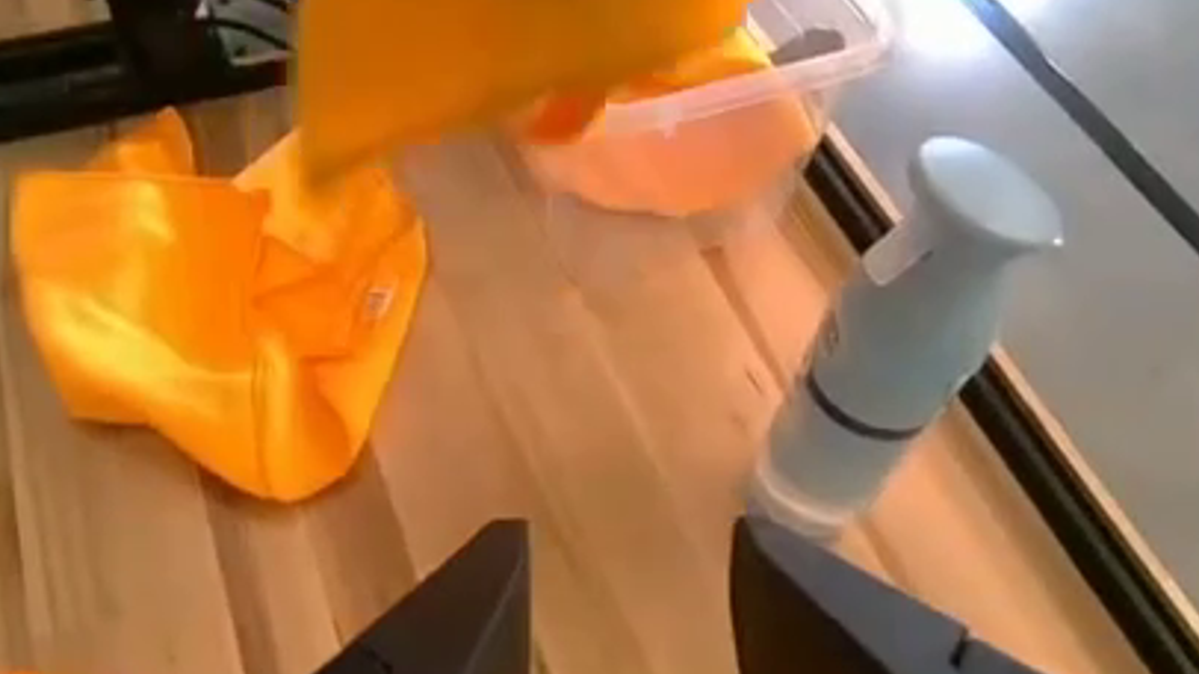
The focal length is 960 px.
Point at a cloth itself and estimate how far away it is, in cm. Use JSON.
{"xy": [222, 291], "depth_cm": 53.2}
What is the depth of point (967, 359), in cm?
34.5
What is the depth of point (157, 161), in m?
0.585
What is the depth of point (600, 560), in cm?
48.1
